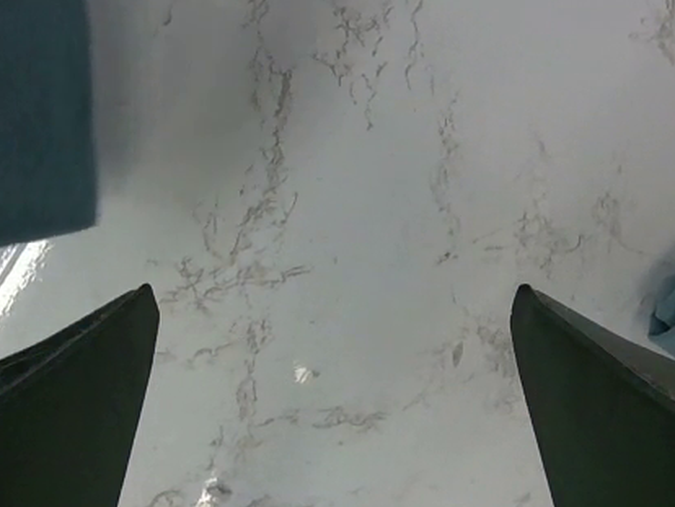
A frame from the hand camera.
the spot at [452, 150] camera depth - 37cm.
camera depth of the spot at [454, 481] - 37cm.
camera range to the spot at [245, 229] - 35cm.
